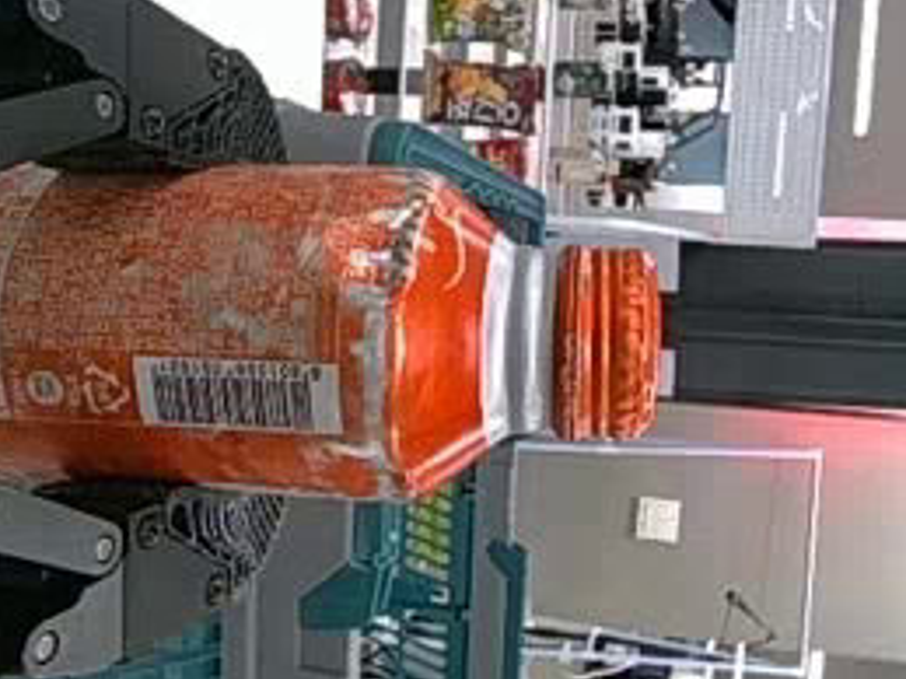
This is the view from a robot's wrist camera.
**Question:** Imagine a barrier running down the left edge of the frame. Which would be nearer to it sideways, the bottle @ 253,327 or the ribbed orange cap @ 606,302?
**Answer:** The bottle.

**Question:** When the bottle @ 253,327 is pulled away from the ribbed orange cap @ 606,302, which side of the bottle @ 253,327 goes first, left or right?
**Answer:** Left.

